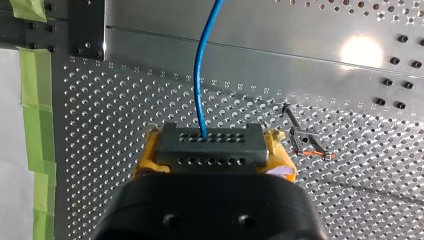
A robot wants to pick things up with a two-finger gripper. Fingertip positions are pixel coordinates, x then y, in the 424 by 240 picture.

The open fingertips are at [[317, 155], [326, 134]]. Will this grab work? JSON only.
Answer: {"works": true}

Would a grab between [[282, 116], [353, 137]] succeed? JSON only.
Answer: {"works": false, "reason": "slips"}

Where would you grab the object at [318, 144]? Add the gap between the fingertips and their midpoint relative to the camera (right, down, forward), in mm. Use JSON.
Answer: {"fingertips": [[302, 154], [315, 120]], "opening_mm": 45, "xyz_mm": [118, 17, 363]}

